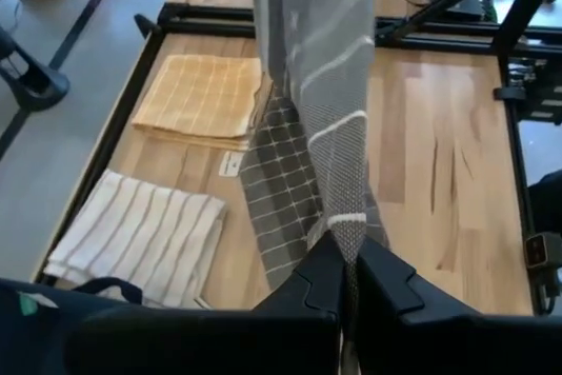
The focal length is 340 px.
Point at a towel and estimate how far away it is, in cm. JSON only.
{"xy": [141, 238], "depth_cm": 54.8}
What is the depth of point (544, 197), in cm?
67.3
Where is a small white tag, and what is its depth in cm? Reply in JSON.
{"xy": [229, 168], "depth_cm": 61.1}
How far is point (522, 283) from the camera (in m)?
0.499
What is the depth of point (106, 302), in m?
0.405
